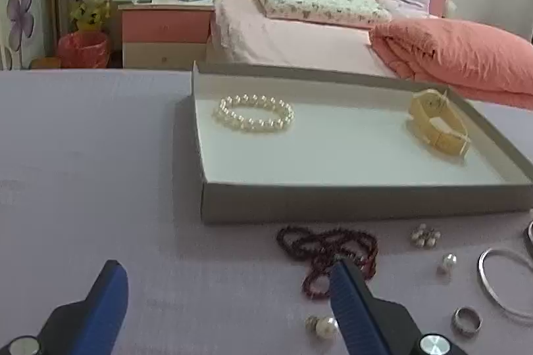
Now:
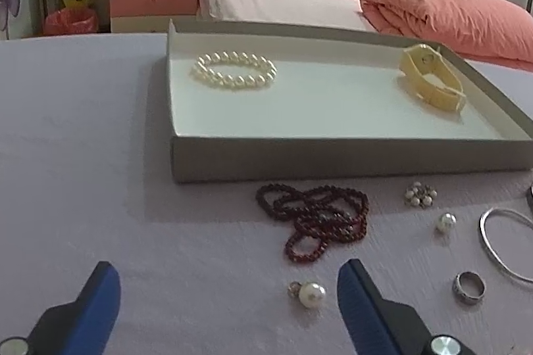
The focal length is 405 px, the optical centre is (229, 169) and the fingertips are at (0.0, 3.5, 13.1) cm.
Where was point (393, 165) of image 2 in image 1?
[401, 208]
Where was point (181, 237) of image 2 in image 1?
[208, 273]
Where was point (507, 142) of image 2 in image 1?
[507, 187]
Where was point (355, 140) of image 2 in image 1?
[367, 188]
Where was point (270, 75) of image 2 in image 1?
[287, 119]
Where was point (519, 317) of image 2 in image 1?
[512, 348]
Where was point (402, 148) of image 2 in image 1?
[410, 194]
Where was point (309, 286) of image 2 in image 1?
[325, 320]
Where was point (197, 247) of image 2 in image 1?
[223, 283]
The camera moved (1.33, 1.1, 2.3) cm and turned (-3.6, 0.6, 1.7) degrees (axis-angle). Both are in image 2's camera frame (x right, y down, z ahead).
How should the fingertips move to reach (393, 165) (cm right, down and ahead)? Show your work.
In image 1: (401, 208)
Lens distortion: too large to triangulate
Depth by eye ≈ 26.4 cm
Right of the camera ≈ 11.3 cm
Down from the camera ≈ -0.3 cm
From the fingertips = (right, down, depth) - fingertips = (11.3, -0.3, 26.4) - (0.0, 3.5, 13.1) = (11.3, -3.8, 13.3) cm
Between the fingers? no
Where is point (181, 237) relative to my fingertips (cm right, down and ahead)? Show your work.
In image 1: (208, 273)
Lens distortion: small
Corrected for the turn = (208, 273) rotated by (3.6, -0.6, -1.7) degrees = (207, 247)
Parallax in x = 207 - 181 = 26 px
Pixels from centre = 207 - 229 = -22 px
Depth = (focal length * move right - pixels from centre * move ahead) / parallax = (405 * 1.33 - (-22) * 2.3) / 26 = (538.65 - (-50.6)) / 26 = 589.25 / 26 = 22.7 cm
Right of the camera = (x - centre x) * depth / focal length = (181 - 229) * 22.7 / 405 = -2.7 cm
Down from the camera = (y - centre y) * depth / focal length = (237 - 169) * 22.7 / 405 = 3.8 cm
From the fingertips = (right, down, depth) - fingertips = (-2.7, 3.8, 22.7) - (0.0, 3.5, 13.1) = (-2.7, 0.3, 9.6) cm
Between the fingers? no
